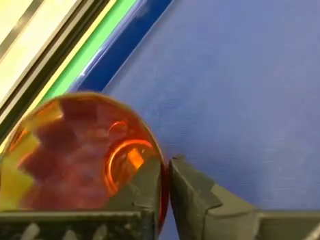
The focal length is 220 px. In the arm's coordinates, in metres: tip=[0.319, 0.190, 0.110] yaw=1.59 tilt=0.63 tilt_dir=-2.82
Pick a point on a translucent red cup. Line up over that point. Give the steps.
Translucent red cup: at (81, 154)
Going straight down, the gripper lands at: (179, 171)
Gap right in the picture ≈ -0.046 m
Gap up in the picture ≈ 0.006 m
Picture right, in the arm's axes = (cos(yaw), sin(yaw)) = (cos(1.59), sin(1.59)) = (-0.019, 1.000)
Picture up, in the arm's axes = (-sin(yaw), cos(yaw)) = (-1.000, -0.019)
Move = gap right × picture right + gap up × picture up = -0.046 × (-0.019, 1.000) + 0.006 × (-1.000, -0.019) = (-0.005, -0.046) m
Goal = tip + move = (0.319, 0.190) + (-0.005, -0.046) = (0.314, 0.144) m
Length of the move = √((-0.005)² + (-0.046)²) = 0.046 m
Lined up before moving (within 0.02 m)? 0.046 ≥ 0.02, so no
